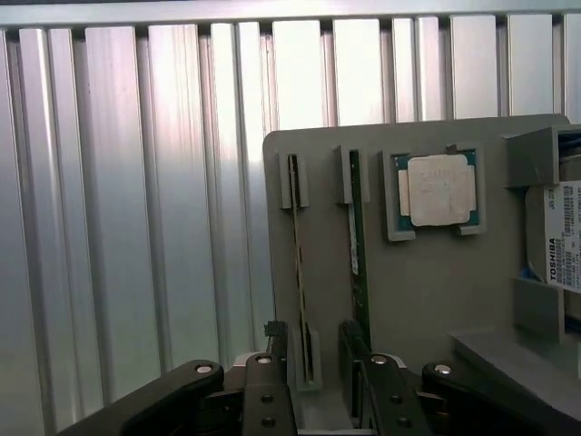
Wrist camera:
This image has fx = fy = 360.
The actual distance between the tabletop located at (136, 226) and the spot at pixel (29, 213) is close to 0.070 m.
From the spot at pixel (359, 308) to the ram located at (300, 272) it is 0.048 m.
The camera's distance to the tabletop located at (136, 226) comes out to 0.234 m.
Straight-line distance, the spot at pixel (188, 284) to the spot at pixel (359, 211): 0.122 m.
In camera coordinates, the spot at pixel (359, 211) has a depth of 0.209 m.
Seen from the camera, the ram located at (300, 272) lies at a depth of 0.208 m.
